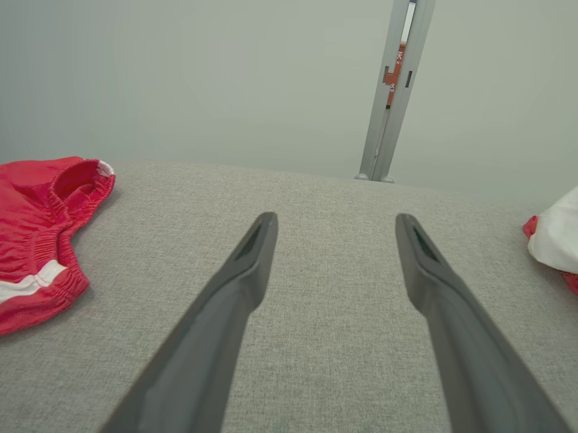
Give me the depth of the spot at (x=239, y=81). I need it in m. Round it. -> About 0.66 meters
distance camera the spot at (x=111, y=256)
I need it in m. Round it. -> About 0.27 meters
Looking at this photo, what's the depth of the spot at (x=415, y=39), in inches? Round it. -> About 23 inches
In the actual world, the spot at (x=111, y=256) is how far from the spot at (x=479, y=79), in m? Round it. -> About 0.75 meters
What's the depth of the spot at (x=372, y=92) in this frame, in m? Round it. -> About 0.64 meters
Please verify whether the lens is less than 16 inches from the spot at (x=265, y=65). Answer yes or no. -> No
